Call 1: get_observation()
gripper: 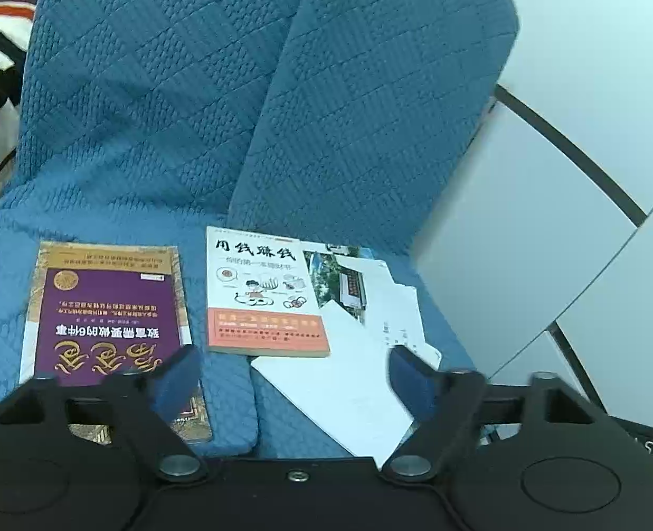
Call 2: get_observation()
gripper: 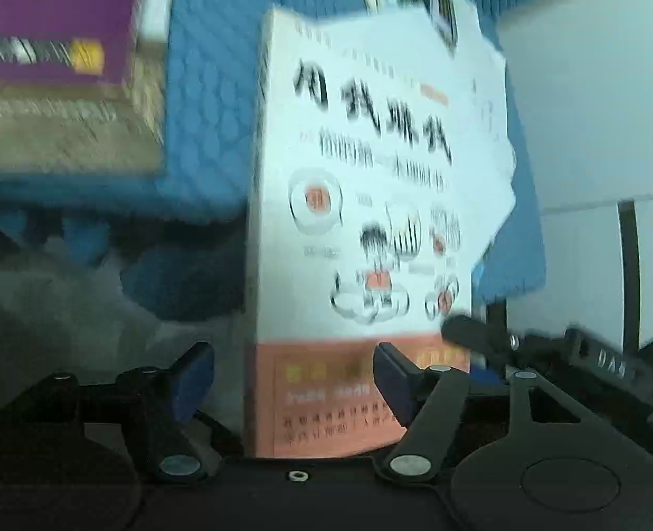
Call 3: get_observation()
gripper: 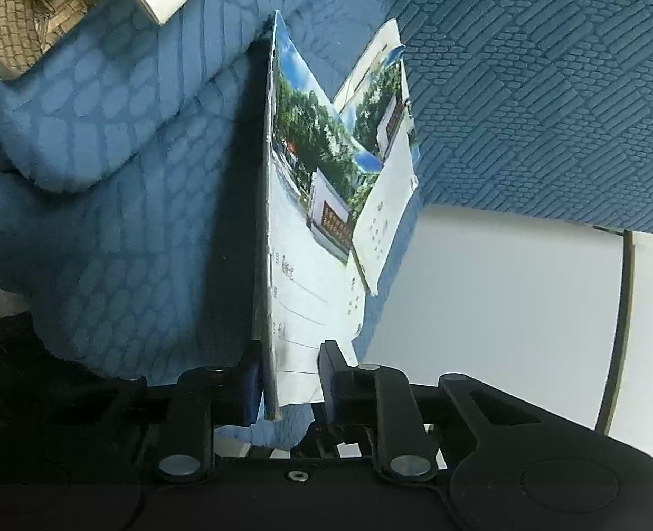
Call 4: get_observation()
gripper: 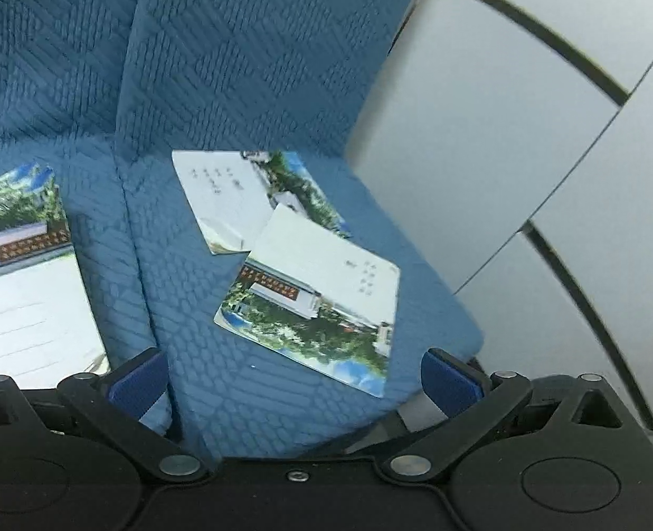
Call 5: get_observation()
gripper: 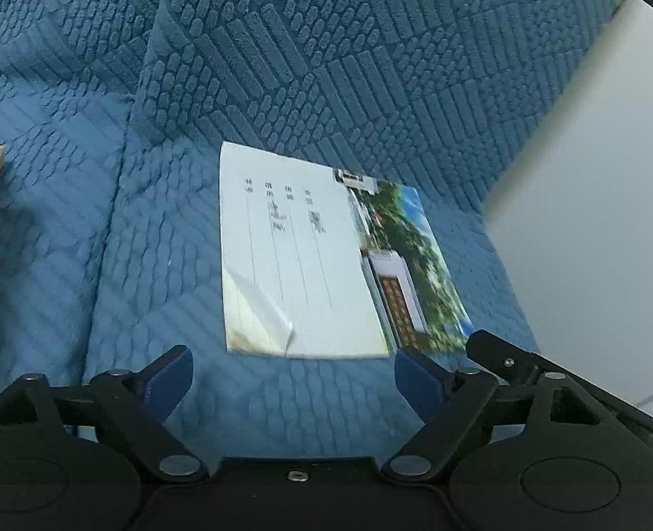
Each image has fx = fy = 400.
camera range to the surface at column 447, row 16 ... 10 in
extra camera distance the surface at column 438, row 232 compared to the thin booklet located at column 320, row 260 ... 4 in
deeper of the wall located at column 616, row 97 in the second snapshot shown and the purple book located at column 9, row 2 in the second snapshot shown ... the wall
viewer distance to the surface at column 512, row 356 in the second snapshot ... 8 in
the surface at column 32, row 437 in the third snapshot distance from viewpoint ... 2 in
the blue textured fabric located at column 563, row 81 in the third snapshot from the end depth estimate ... 13 in
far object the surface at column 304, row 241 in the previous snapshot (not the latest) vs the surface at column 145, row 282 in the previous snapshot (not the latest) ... the surface at column 304, row 241 in the previous snapshot (not the latest)
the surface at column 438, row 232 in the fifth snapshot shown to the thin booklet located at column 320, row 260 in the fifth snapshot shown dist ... 6 in
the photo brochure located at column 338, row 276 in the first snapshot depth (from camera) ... 25 in
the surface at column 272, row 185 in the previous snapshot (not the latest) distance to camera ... 21 in
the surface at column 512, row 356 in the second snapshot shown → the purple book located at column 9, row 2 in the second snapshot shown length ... 11 in
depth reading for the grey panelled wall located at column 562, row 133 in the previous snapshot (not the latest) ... 18 in
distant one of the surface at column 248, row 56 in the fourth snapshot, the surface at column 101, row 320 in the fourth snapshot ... the surface at column 248, row 56 in the fourth snapshot
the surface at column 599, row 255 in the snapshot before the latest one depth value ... 18 in
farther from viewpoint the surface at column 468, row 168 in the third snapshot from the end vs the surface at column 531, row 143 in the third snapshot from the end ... the surface at column 468, row 168 in the third snapshot from the end
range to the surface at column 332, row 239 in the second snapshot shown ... 8 in
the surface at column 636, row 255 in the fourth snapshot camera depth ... 16 in
